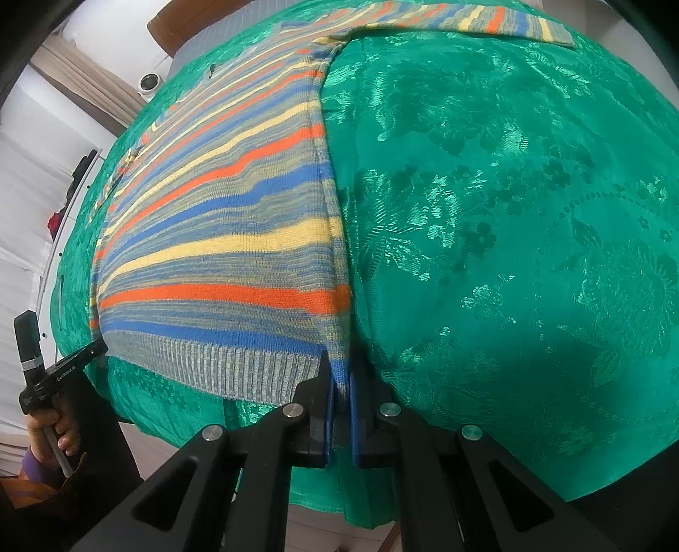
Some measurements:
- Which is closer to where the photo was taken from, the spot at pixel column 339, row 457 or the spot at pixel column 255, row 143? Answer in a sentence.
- In this photo, of the spot at pixel column 339, row 457 and the spot at pixel column 255, row 143, the one closer to the camera is the spot at pixel column 339, row 457.
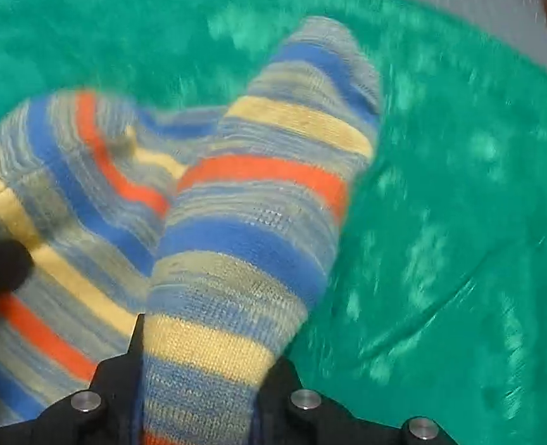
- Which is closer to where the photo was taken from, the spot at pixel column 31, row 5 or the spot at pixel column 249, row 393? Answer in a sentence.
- In this photo, of the spot at pixel column 31, row 5 and the spot at pixel column 249, row 393, the one closer to the camera is the spot at pixel column 249, row 393.
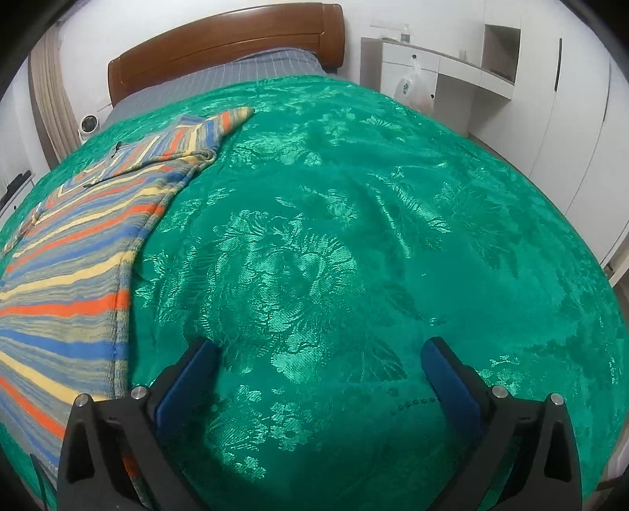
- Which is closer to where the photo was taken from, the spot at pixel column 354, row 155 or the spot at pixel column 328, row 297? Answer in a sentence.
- In this photo, of the spot at pixel column 354, row 155 and the spot at pixel column 328, row 297, the one closer to the camera is the spot at pixel column 328, row 297.
